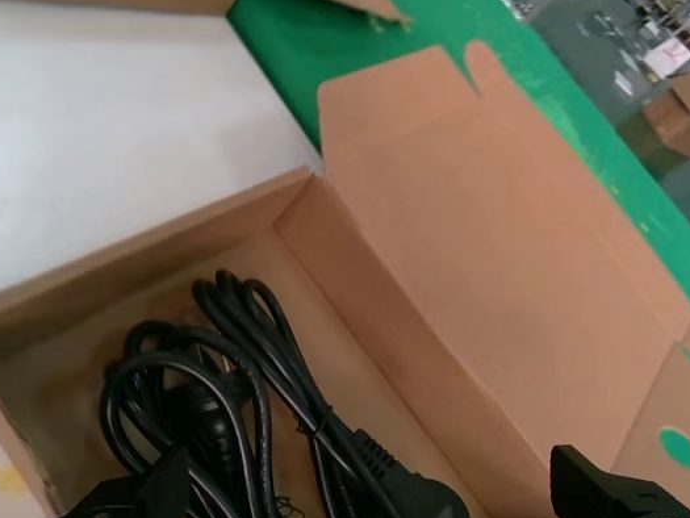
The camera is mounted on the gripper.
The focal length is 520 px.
depth gap the surface at (212, 174) vs the surface at (63, 226) (millimeters): 69
the surface at (301, 196)–the surface at (522, 320) distance (millimeters): 150
the surface at (301, 196) depth (millimeters): 289
the surface at (212, 174) ↔ the surface at (619, 292) distance (millimeters): 289
